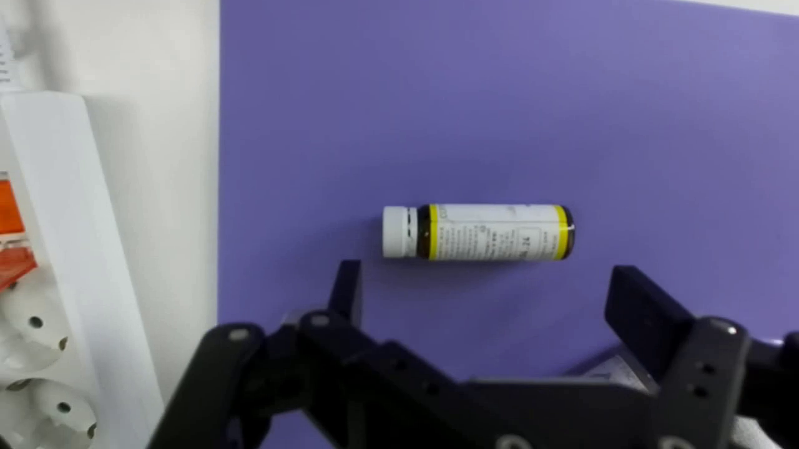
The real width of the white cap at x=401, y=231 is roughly 1.4cm.
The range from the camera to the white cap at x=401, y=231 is 18.9cm.
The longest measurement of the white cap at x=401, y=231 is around 2.1cm.
